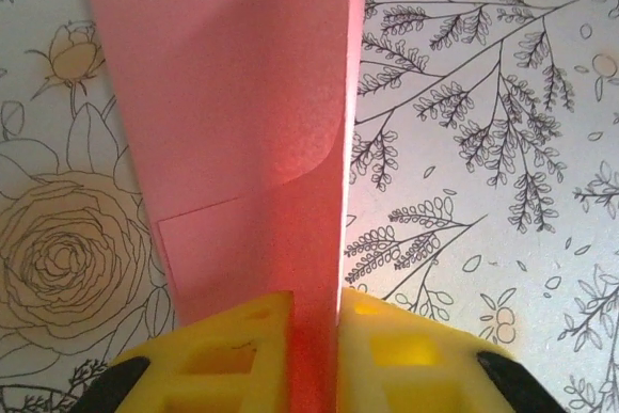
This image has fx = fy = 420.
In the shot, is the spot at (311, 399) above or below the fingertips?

below

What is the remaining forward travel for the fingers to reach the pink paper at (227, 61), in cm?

4.9 centimetres

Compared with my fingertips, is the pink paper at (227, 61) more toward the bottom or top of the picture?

top

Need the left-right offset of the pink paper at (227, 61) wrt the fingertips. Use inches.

0.9 inches to the left

